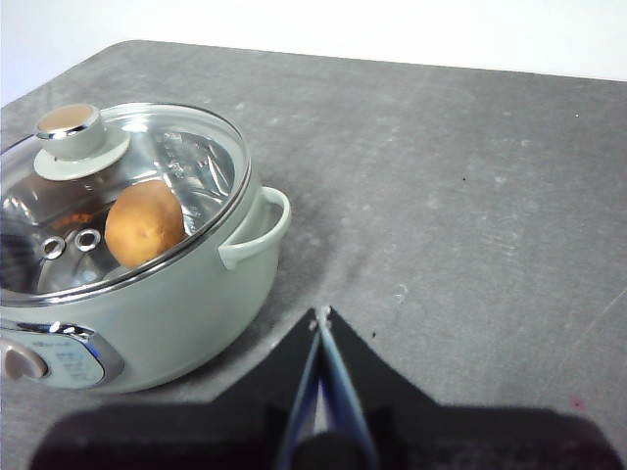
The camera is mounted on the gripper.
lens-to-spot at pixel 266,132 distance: 640 millimeters
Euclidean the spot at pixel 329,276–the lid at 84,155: 236 millimeters
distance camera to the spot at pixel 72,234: 425 millimeters
